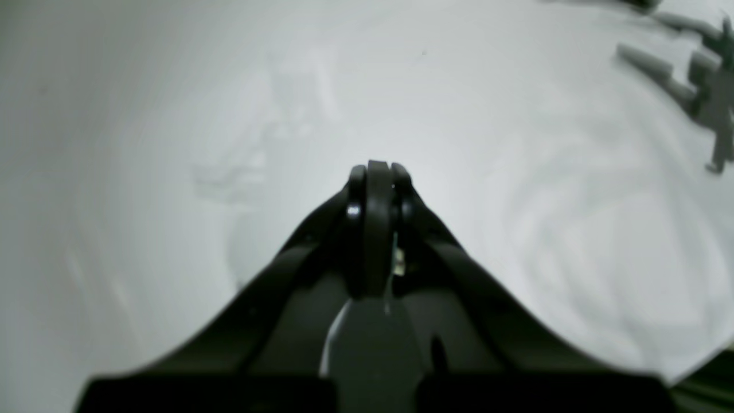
1. Depth to point column 684, row 154, please. I need it in cm.
approx. 22 centimeters
2. I'd like the distance from the camera to point column 497, row 246. I need it in cm.
approx. 23 centimeters
3. By how much does the camera's distance to point column 223, row 275 exceed its distance to point column 594, row 347? I need it in cm.
approx. 4 centimeters
4. If you measured straight from point column 492, row 65 to point column 590, row 53 with a ruler, what would you get? I need it in cm.
approx. 8 centimeters
5. What's the range from the camera to point column 590, row 53? I need it in cm.
approx. 25 centimeters
6. Tell me the distance from the camera to point column 631, row 293. I need it in cm.
approx. 22 centimeters
